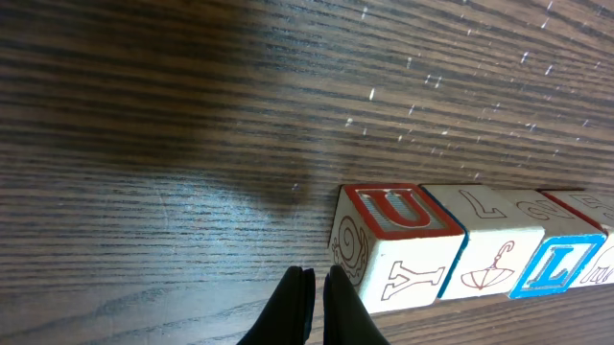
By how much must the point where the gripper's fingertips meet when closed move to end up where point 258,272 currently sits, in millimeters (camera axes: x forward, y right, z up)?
(26, -18, -5)

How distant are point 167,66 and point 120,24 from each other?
1.3cm

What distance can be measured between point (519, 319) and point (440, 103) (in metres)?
0.171

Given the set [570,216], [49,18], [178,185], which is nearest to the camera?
[49,18]

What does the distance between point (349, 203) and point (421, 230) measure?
2.4 cm

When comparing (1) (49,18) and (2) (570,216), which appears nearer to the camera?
(1) (49,18)

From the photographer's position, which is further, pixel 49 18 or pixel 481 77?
pixel 481 77

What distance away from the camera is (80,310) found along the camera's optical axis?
4.32 inches

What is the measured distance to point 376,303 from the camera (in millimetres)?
96

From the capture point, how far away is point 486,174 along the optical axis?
0.125 metres

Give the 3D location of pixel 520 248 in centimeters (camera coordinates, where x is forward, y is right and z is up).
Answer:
(10.2, 7.0, -2.5)

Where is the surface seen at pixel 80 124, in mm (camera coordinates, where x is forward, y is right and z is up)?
(81, -60, 13)

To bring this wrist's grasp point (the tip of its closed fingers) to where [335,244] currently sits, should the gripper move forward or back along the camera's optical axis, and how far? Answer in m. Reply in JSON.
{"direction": "forward", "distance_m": 0.018}

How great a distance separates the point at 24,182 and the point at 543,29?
16.1 centimetres

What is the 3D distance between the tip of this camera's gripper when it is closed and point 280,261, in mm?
27

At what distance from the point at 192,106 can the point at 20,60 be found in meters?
0.038

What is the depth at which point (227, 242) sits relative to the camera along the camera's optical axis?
0.111m

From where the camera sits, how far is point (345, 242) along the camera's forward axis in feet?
0.343

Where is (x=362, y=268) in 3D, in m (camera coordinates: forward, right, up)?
(0.092, 0.016, -0.028)

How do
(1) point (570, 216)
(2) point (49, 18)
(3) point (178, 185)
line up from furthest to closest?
1. (1) point (570, 216)
2. (3) point (178, 185)
3. (2) point (49, 18)

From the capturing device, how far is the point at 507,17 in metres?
0.094

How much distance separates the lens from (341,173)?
108 millimetres

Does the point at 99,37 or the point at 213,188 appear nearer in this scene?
the point at 99,37

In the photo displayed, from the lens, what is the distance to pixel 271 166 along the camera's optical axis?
100mm

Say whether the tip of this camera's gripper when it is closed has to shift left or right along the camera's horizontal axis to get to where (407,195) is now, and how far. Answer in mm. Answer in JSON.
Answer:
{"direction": "right", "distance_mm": 36}

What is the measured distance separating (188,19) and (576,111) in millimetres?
140

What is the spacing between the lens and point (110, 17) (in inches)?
2.80
